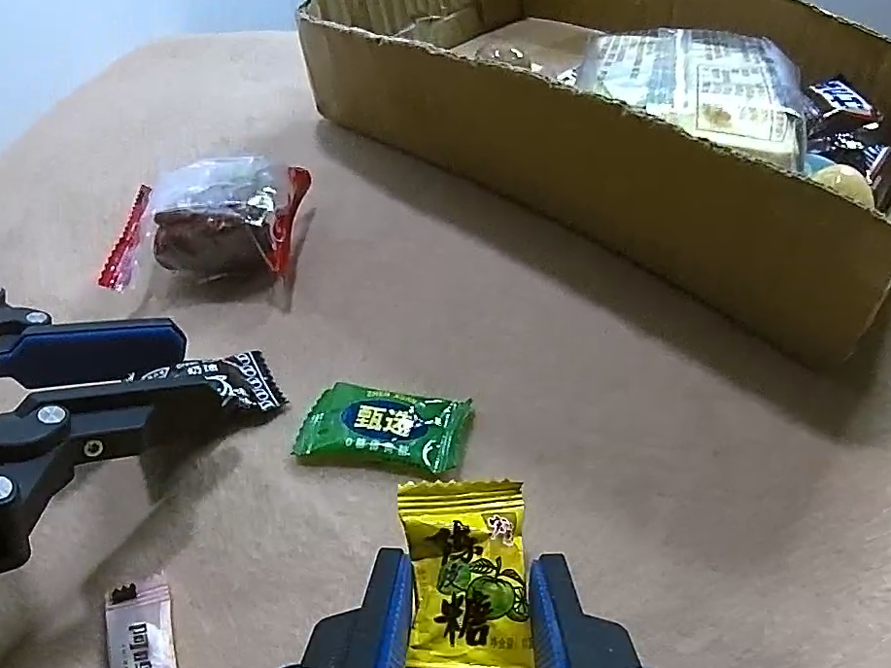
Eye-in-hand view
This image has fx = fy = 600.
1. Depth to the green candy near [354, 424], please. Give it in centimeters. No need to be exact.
It's 16 cm away.
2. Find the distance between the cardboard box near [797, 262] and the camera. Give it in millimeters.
Its depth is about 140 mm.
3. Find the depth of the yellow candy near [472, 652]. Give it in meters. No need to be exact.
0.11 m from the camera.
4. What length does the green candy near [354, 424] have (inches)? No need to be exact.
2 in or so.
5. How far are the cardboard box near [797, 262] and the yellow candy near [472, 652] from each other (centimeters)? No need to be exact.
About 13 cm apart.
